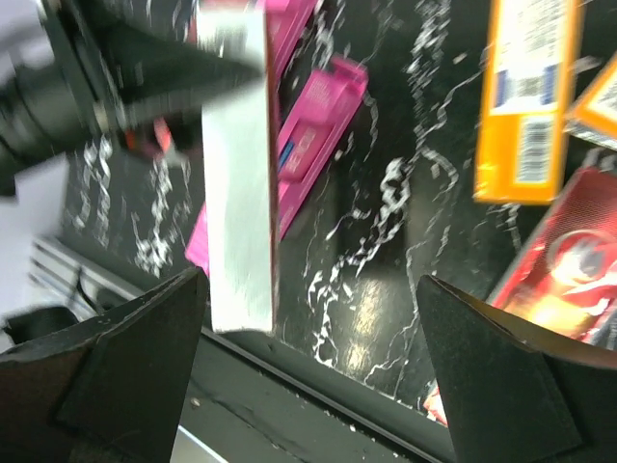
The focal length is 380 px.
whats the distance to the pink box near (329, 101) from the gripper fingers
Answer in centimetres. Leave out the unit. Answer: 21.9
